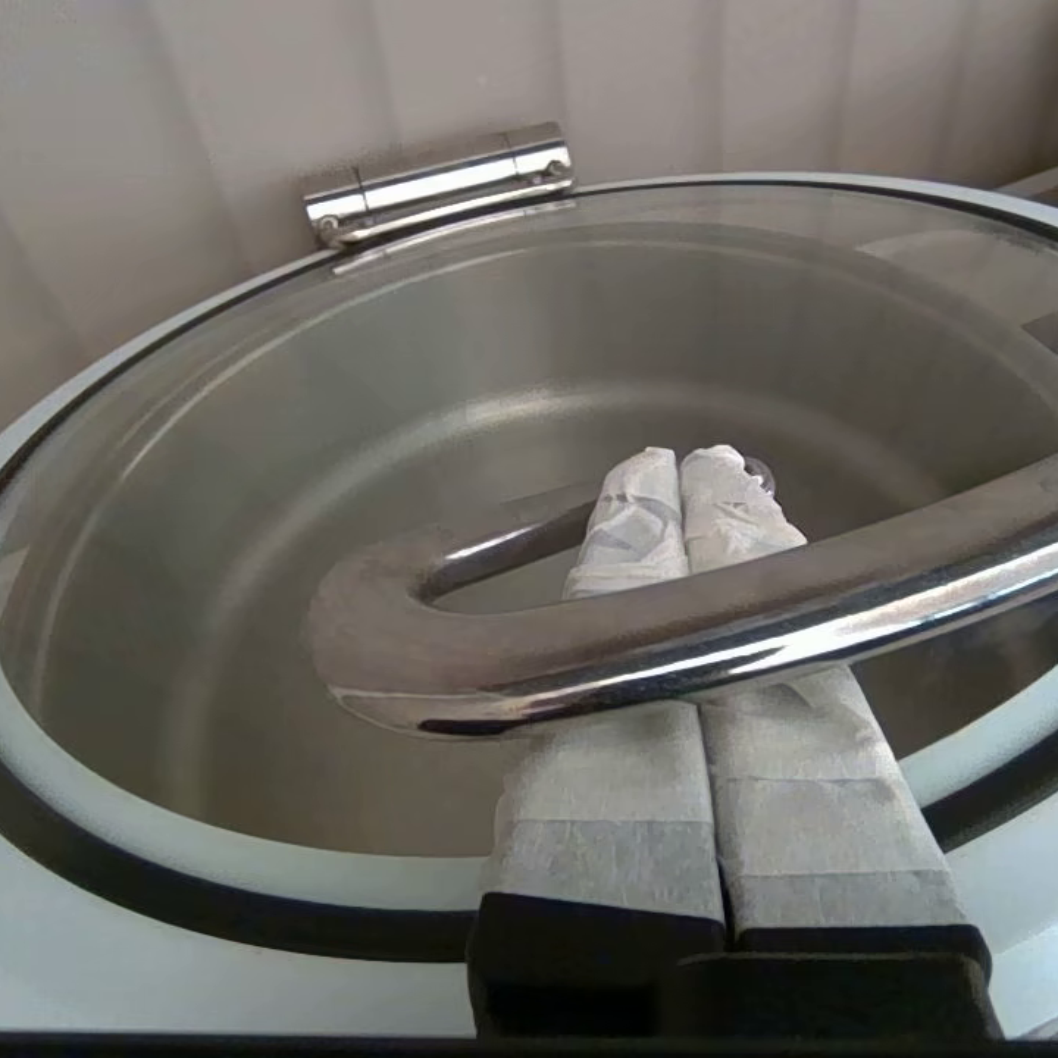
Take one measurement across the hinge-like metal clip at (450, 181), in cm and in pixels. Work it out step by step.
Actual size ≈ 11.9 cm
Edge pixels: (309, 217), (568, 152)
Apparent size = √((568 − 309)² + (217 − 152)²) = 267 px
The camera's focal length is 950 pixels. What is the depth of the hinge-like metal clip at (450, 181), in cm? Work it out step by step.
Depth = focal length × actual size / apparent size = 950 × 11.9 / 267 = 42.3 cm
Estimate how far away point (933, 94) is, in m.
0.540
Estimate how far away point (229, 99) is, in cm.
37.2
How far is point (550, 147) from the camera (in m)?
0.425
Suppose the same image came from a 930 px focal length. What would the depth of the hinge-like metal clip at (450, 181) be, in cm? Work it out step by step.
Depth = focal length × actual size / apparent size = 930 × 11.9 / 267 = 41.4 cm
